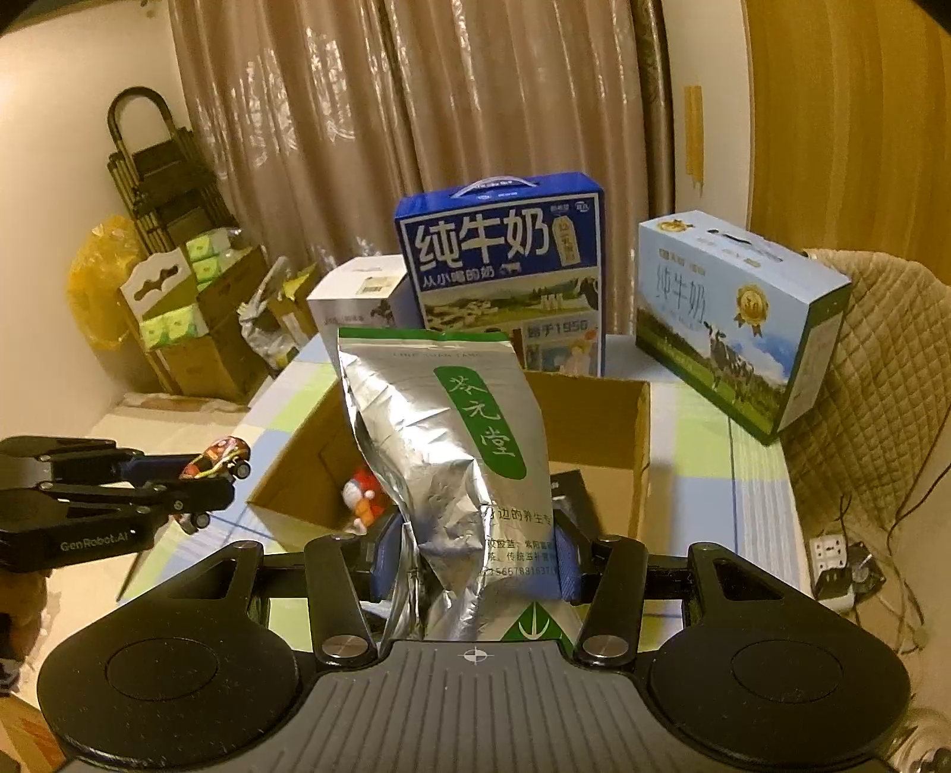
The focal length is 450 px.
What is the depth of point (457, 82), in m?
1.156
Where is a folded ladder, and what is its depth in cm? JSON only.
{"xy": [160, 172], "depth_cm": 133.8}
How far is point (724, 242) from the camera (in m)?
0.458
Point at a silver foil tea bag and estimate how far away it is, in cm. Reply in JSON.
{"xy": [453, 453], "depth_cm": 12.3}
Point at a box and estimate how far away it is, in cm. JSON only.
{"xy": [593, 421], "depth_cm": 45.1}
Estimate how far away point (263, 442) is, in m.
0.627
